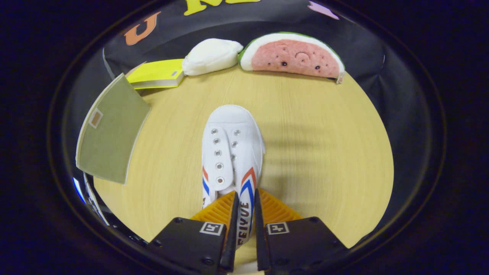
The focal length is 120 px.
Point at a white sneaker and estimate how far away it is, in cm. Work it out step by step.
Location: (232, 152)
Opposite edges: (202, 171), (259, 179)
Size in the image = sqrt((259 - 202)**2 + (179 - 171)**2) = 58 px
Real size ~ 7.0 cm
Distance from the camera = focal length * real size / size in the image = 120 * 7.0 / 58 = 14.5 cm
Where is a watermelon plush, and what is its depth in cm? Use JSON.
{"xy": [294, 56], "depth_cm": 20.5}
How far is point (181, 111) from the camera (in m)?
0.260
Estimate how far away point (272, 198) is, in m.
0.120
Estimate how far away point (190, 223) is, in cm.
6.2
